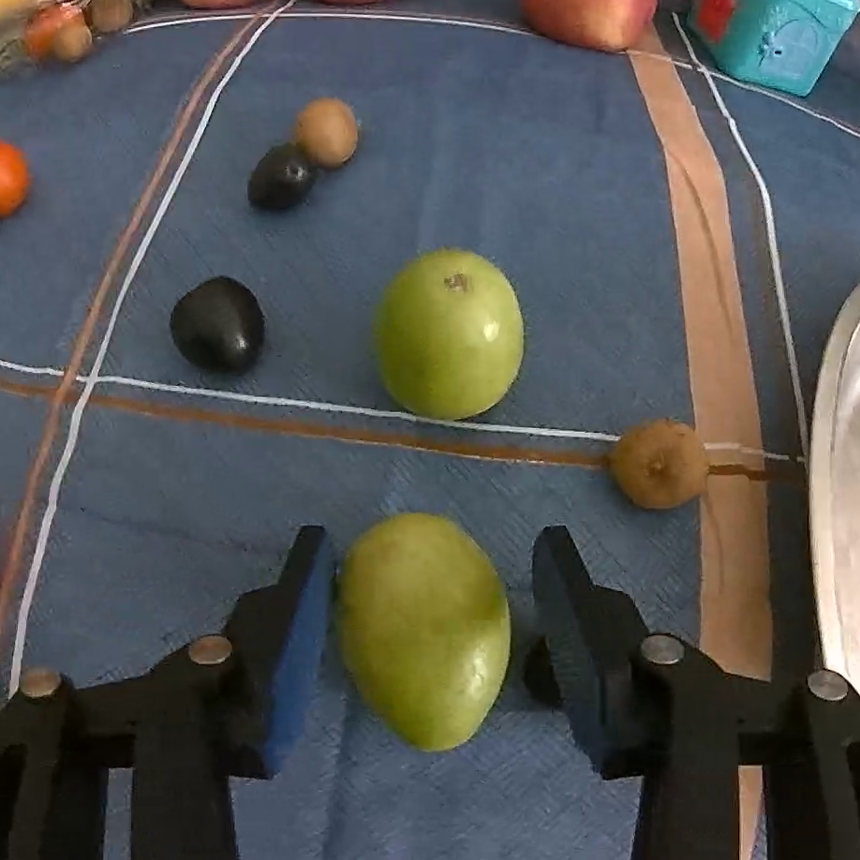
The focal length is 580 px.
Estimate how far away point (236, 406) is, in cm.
16.2
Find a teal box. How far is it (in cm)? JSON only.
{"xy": [772, 9], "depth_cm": 21.5}
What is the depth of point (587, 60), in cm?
24.6
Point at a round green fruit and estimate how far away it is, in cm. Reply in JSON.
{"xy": [448, 347], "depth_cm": 12.8}
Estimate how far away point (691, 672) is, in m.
0.069
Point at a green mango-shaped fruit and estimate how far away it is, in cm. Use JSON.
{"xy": [422, 627], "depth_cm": 10.8}
